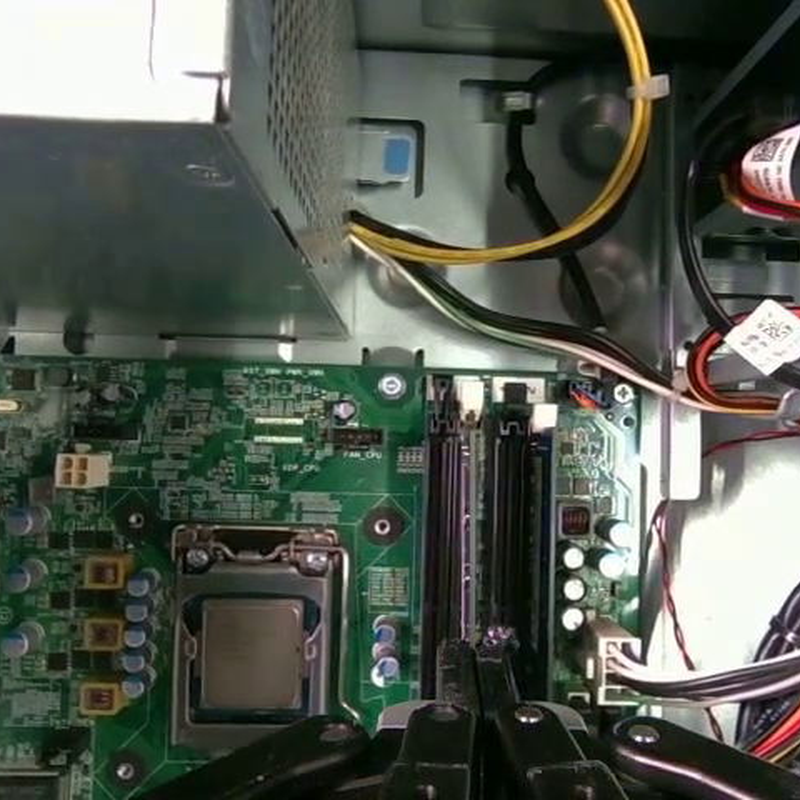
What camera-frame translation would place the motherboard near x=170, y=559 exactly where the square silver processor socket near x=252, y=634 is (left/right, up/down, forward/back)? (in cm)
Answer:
Right 2.5 centimetres, then down 2.2 centimetres, then back 0.2 centimetres.
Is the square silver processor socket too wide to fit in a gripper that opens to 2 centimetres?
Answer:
Yes.
